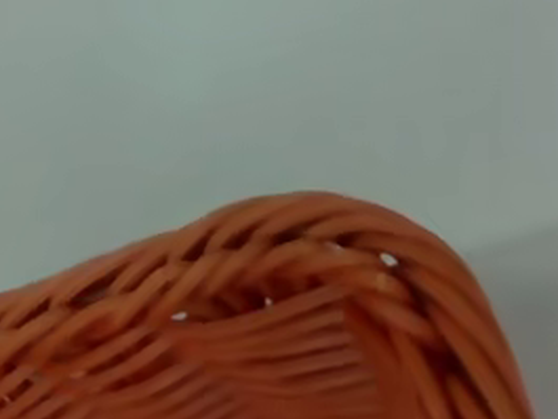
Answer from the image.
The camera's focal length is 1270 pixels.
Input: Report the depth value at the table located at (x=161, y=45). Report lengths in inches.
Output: 17.7 in
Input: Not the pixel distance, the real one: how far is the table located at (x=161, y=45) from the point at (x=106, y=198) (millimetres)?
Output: 60 mm
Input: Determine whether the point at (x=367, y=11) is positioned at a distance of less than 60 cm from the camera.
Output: yep
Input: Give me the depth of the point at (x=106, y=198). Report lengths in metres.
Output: 0.434 m
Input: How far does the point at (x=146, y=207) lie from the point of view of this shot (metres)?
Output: 0.424 m
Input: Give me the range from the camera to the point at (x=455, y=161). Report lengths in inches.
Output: 14.6 in
